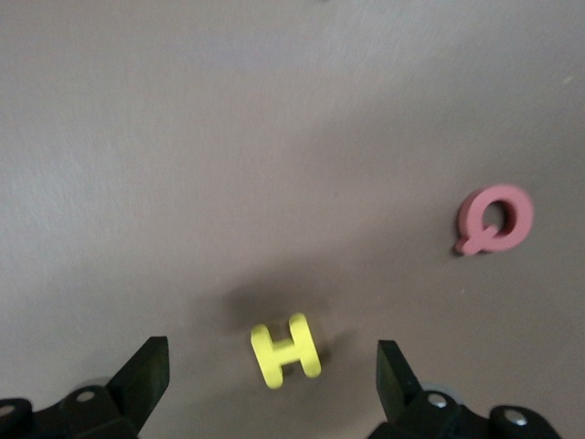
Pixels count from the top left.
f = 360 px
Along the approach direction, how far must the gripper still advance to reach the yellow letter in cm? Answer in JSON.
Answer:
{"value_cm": 0.9}
